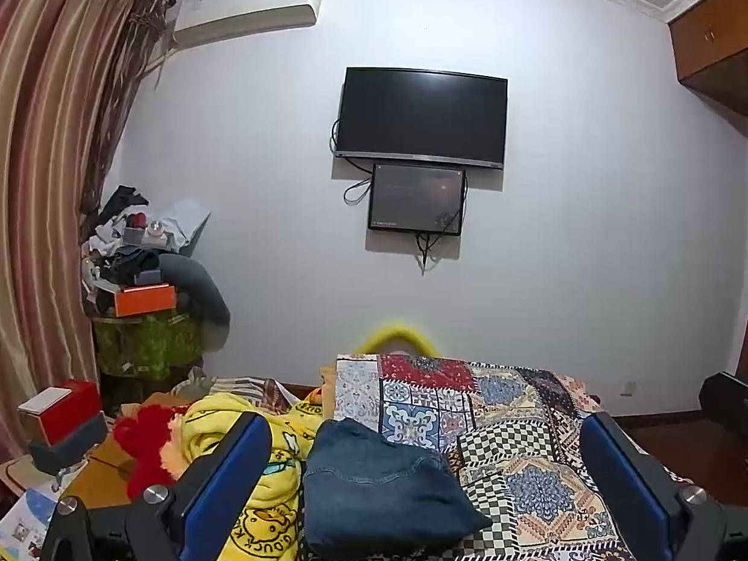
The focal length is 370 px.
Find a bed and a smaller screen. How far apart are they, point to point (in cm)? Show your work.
Bed: pixel (546, 525), depth ≈ 45.7 cm
Smaller screen: pixel (417, 198), depth ≈ 146.8 cm
Gap across the image ≈ 80.3 cm
Depth gap = 146.8 - 45.7 = 101.1 cm
Distance = √(gap across the image² + depth gap²) = √(80.3² + 101.1²) = 129.1 cm
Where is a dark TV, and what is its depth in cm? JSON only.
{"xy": [422, 118], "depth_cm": 140.2}
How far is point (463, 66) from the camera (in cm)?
141.4
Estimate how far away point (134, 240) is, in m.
1.195
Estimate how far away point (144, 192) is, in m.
1.431
